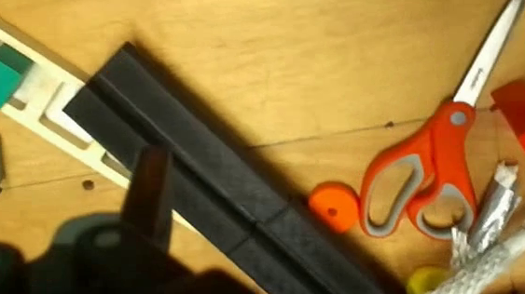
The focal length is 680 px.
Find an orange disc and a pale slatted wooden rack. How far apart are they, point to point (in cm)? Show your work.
Orange disc: at (336, 207), depth ≈ 49.5 cm
Pale slatted wooden rack: at (39, 116), depth ≈ 49.5 cm
Offset in the image plane ≈ 22.4 cm
Depth offset = 49.5 - 49.5 = 0.0 cm
Total distance = √(offset in the image plane² + depth offset²) = √(22.4² + 0.0²) = 22.4 cm
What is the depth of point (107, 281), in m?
0.10
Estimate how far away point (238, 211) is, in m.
0.49
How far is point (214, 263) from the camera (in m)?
0.53
